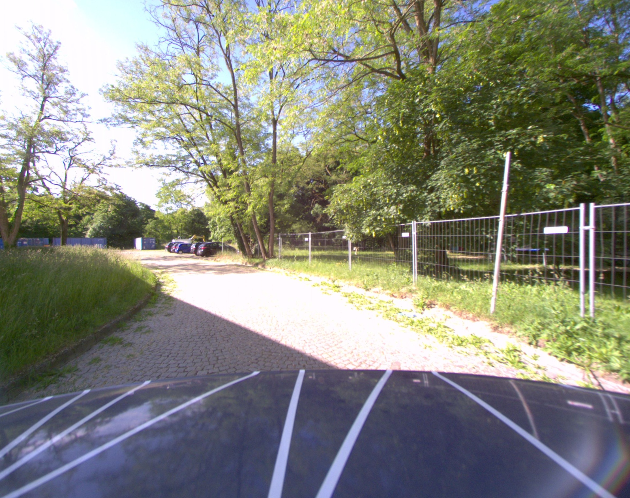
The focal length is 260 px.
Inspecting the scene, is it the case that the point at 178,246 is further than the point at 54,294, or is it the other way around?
the point at 178,246

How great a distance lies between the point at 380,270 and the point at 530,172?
7.49m

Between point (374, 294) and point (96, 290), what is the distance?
23.1ft

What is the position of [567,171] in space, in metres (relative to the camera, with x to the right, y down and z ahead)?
(6.08, -1.89, 6.48)

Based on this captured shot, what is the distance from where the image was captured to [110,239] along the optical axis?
57067 millimetres

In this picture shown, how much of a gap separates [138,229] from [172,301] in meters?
68.2

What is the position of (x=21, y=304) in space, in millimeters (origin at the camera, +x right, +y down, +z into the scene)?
(-4823, 902, 4035)

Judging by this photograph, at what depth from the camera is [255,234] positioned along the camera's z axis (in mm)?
18427

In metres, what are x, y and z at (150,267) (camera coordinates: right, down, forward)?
(-12.19, 1.35, 18.54)

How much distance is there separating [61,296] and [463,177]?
8584 millimetres

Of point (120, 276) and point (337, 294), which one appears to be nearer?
point (120, 276)

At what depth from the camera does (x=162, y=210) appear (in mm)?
64934

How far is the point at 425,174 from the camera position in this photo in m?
7.76

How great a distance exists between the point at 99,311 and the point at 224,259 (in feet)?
57.1

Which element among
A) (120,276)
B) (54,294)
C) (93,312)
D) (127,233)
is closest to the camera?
(54,294)

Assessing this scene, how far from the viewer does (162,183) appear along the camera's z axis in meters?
21.5

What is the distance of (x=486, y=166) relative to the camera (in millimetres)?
5644

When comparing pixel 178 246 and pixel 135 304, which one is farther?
pixel 178 246

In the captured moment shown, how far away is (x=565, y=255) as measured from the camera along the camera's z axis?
246 inches

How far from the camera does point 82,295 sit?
4962mm

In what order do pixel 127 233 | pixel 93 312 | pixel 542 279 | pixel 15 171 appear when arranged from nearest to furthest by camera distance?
pixel 93 312 < pixel 542 279 < pixel 15 171 < pixel 127 233

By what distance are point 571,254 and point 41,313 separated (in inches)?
420

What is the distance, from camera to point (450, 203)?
226 inches
